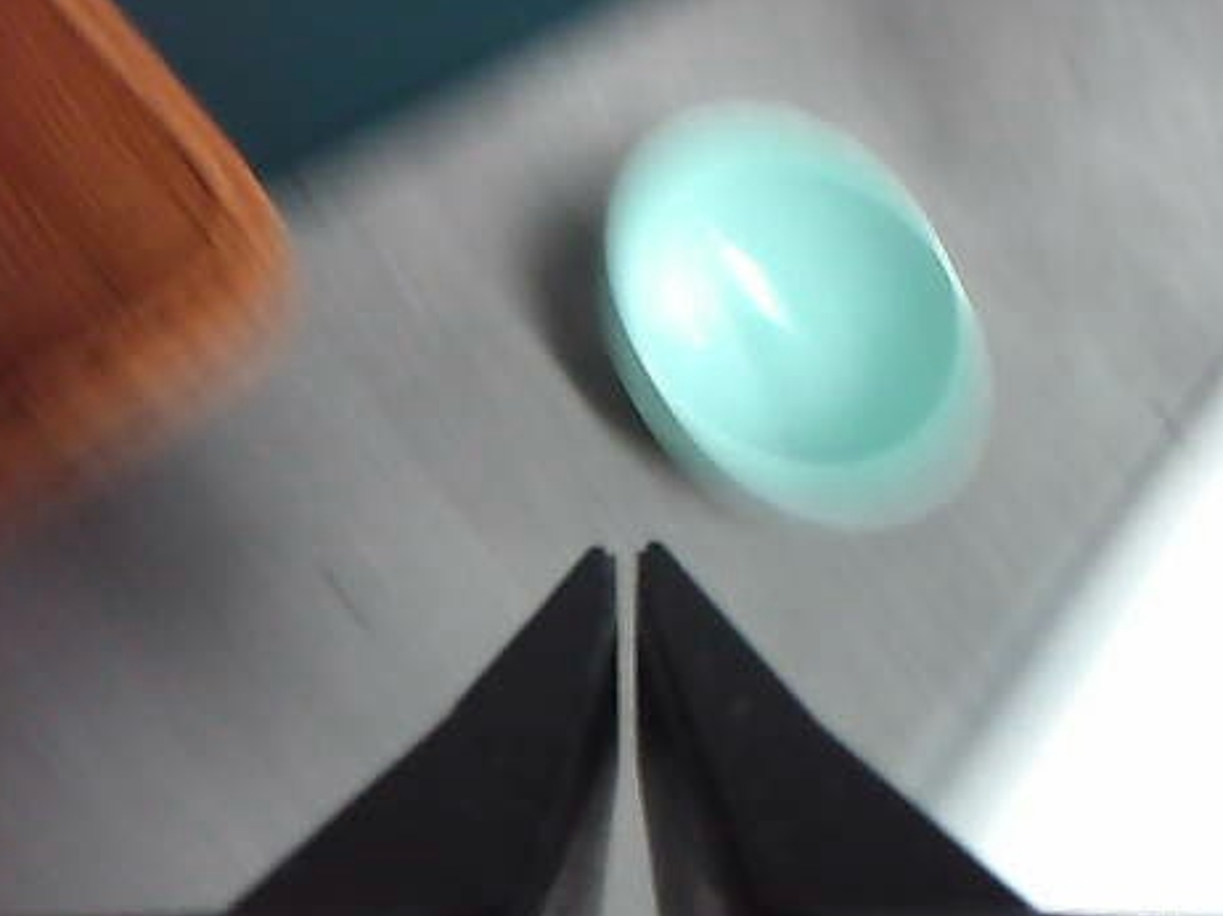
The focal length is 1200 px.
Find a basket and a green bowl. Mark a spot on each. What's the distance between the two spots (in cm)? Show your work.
Basket: pixel (1, 242), depth ≈ 34.3 cm
Green bowl: pixel (800, 316), depth ≈ 42.9 cm
Difference across the image ≈ 24.1 cm
Depth difference = 42.9 − 34.3 = 8.6 cm
Distance = √(difference across the image² + depth difference²) = √(24.1² + 8.6²) = 25.6 cm
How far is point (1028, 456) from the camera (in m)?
0.442
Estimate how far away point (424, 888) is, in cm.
6.9
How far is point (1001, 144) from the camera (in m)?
0.511
